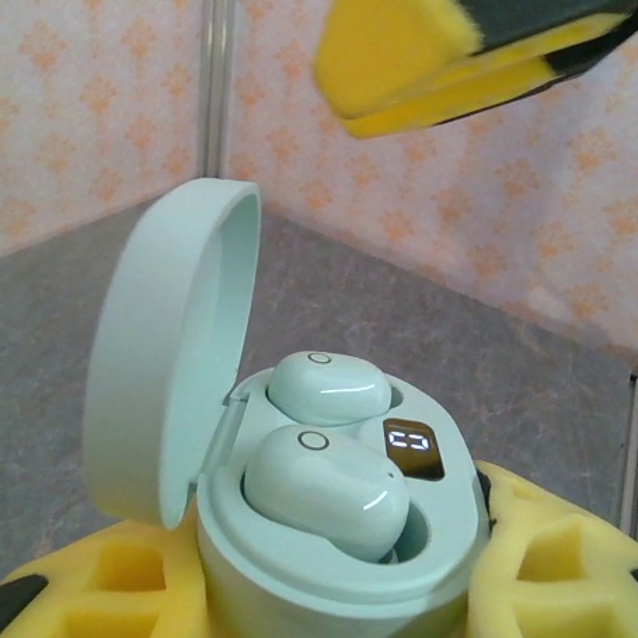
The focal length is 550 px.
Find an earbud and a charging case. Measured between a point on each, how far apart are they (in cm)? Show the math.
Earbud: pixel (316, 481), depth ≈ 6.5 cm
Charging case: pixel (211, 418), depth ≈ 8.6 cm
Gap in the image plane ≈ 1.7 cm
Depth gap = 8.6 − 6.5 = 2.1 cm
Distance = √(gap in the image plane² + depth gap²) = √(1.7² + 2.1²) = 2.7 cm
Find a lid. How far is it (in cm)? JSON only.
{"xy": [178, 299], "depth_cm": 5.1}
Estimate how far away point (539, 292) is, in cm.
76.2
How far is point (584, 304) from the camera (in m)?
0.739
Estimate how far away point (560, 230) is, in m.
0.713
